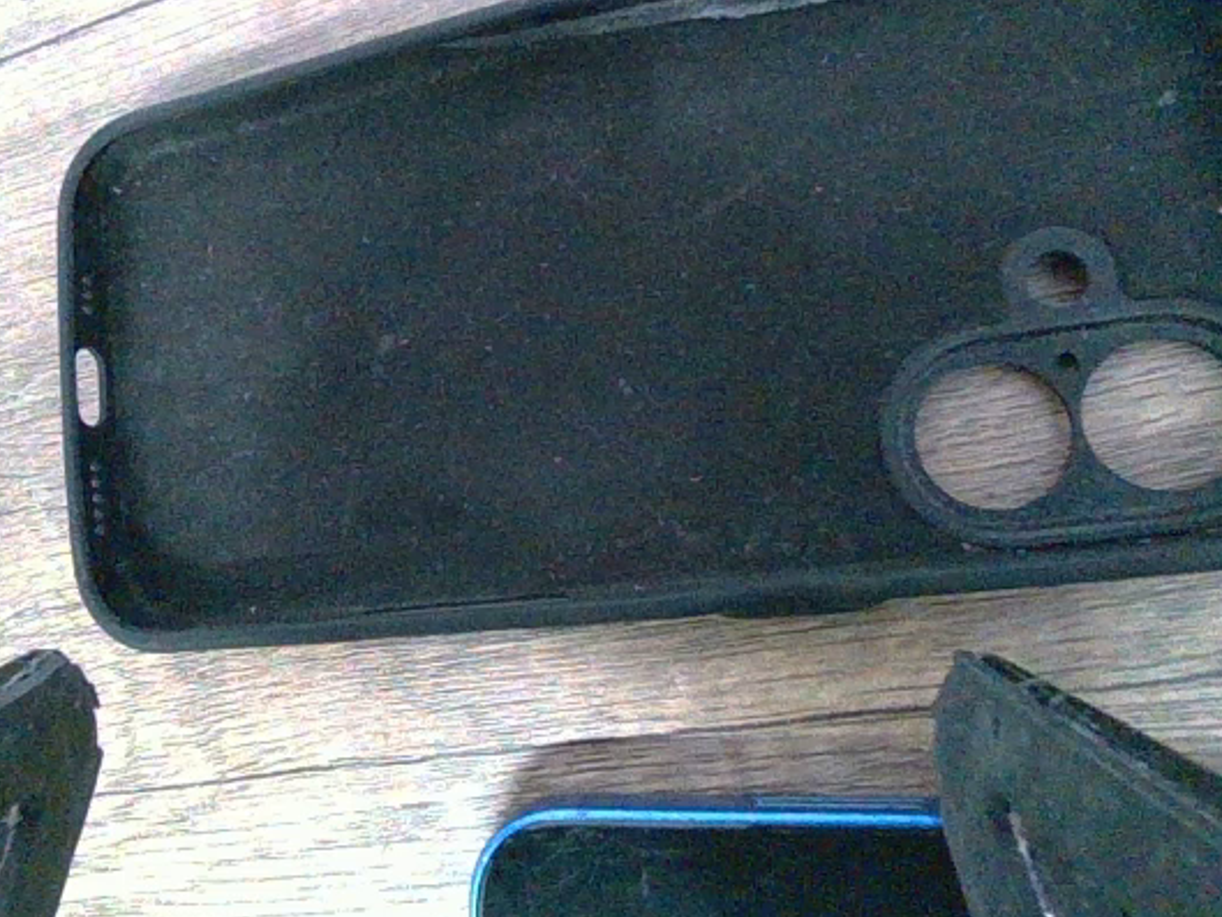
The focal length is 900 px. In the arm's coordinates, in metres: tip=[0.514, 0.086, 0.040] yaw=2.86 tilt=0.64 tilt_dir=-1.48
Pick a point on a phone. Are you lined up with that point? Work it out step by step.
Phone: at (788, 869)
Going straight down, the gripper lands at: (554, 680)
Error right in the picture ≈ 0.027 m
Error up in the picture ≈ -0.019 m
Picture right, in the arm's axes = (cos(yaw), sin(yaw)) = (cos(2.86), sin(2.86)) = (-0.961, 0.278)
Picture up, in the arm's axes = (-sin(yaw), cos(yaw)) = (-0.278, -0.961)
Move = error right × picture right + error up × picture up = 0.027 × (-0.961, 0.278) + (-0.019) × (-0.278, -0.961) = (-0.021, 0.026) m
Goal = tip + move = (0.514, 0.086) + (-0.021, 0.026) = (0.493, 0.112) m
Distance to move = √((-0.021)² + 0.026²) = 0.033 m
Lined up (within 0.02 m)? 0.033 ≥ 0.02, so no
